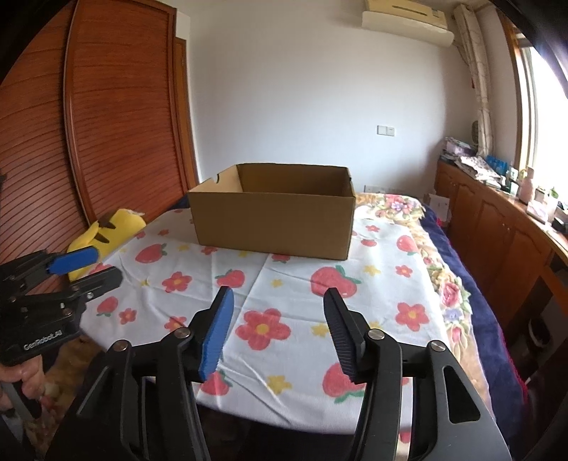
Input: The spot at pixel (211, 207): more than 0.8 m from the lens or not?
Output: No
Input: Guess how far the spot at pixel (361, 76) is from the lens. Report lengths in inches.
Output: The depth is 58.1 in.
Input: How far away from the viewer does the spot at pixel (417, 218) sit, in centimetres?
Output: Roughly 106.3 cm.
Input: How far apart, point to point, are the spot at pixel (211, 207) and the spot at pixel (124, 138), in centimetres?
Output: About 79.4 cm apart.
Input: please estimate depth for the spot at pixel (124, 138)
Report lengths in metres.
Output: It's roughly 0.753 m from the lens.
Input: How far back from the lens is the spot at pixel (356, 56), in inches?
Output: I'd estimate 54.3 in.
